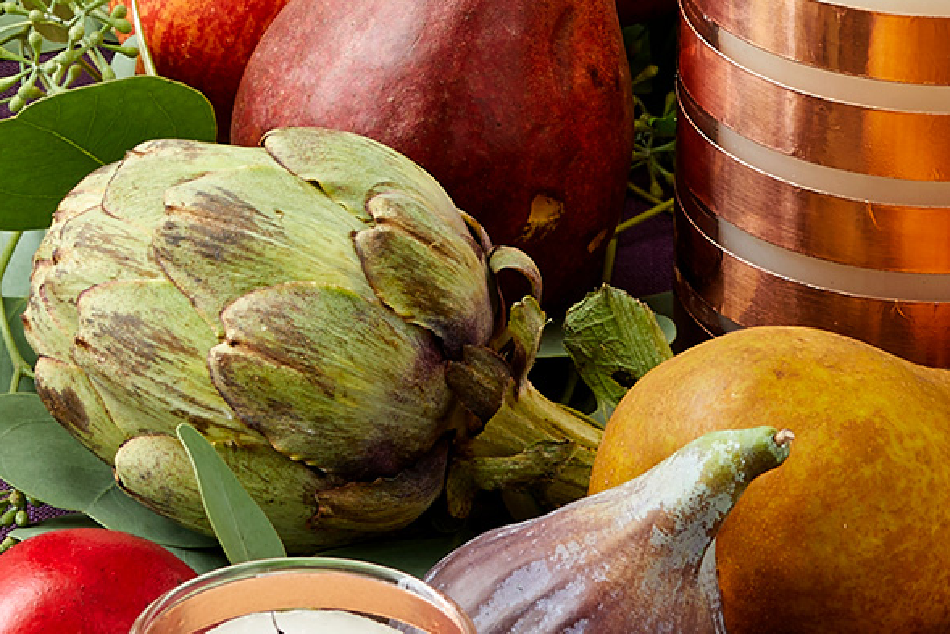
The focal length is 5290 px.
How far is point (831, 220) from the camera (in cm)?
100.3
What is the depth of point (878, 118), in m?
0.991
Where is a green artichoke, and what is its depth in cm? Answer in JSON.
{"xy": [295, 336], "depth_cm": 95.3}
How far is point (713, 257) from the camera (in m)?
1.029
